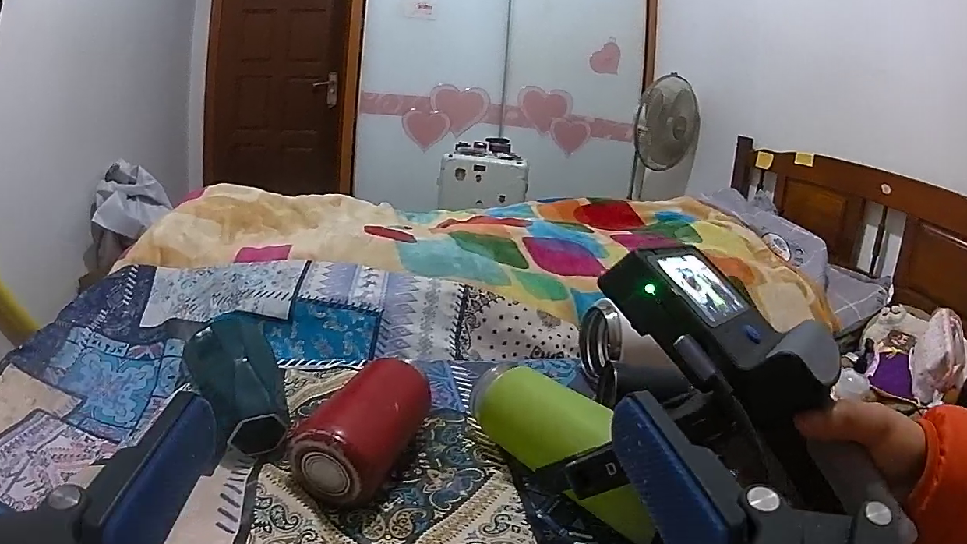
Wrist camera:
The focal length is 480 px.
### Would the red cup at <358, 435> make it through a 3 centimeters-wide passage? (yes/no)
No

### Range to the dark teal cup at <242, 389>? Use cm.
30.3 centimeters

### The colourful quilt at <492, 241> or the red cup at <358, 435>, which one's closer?
The red cup

### Is the patterned bedspread at <48, 420> farther from the camera than the green cup at <538, 435>, or is it the other way around?
The patterned bedspread

